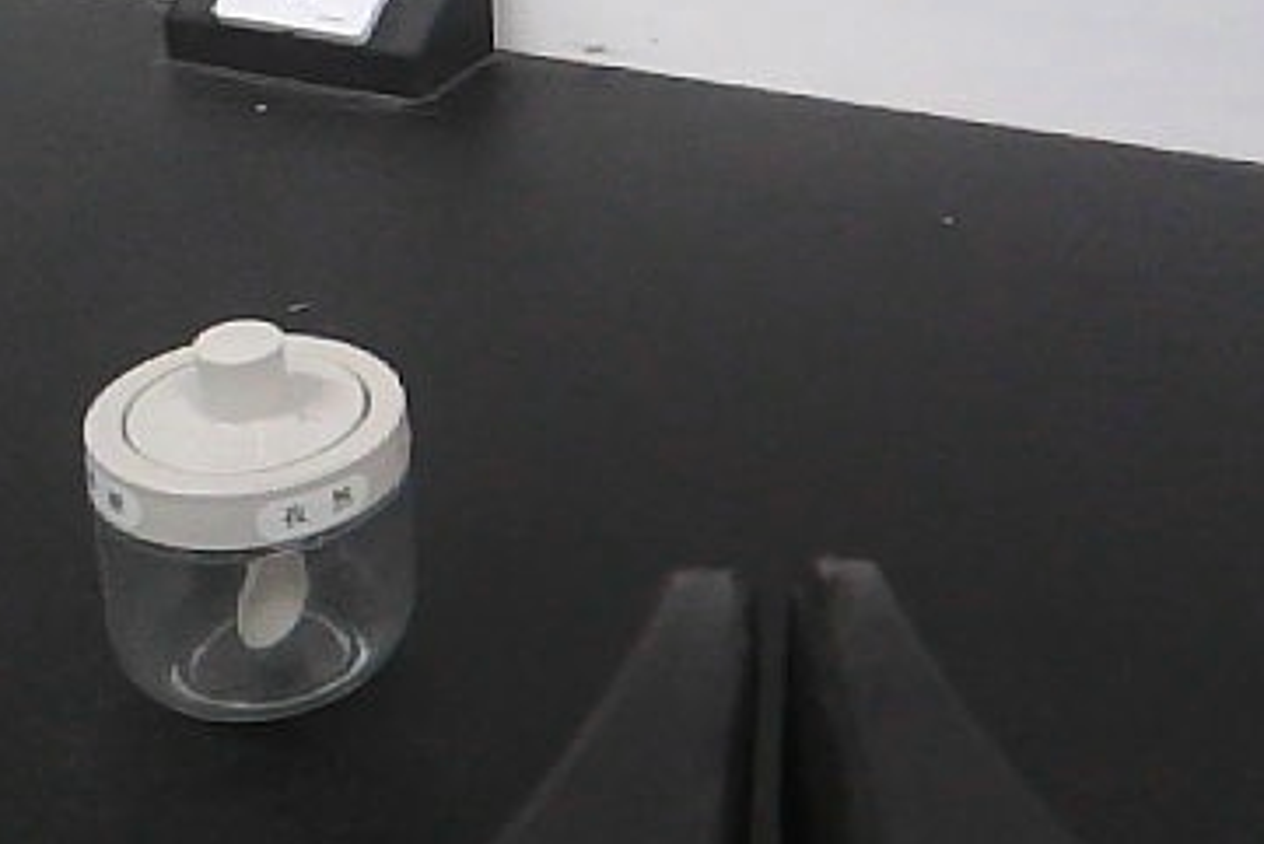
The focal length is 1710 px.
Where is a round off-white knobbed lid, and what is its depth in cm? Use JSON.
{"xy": [253, 439], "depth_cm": 42.8}
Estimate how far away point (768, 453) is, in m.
0.585
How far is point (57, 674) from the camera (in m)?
0.470
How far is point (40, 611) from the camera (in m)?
0.494
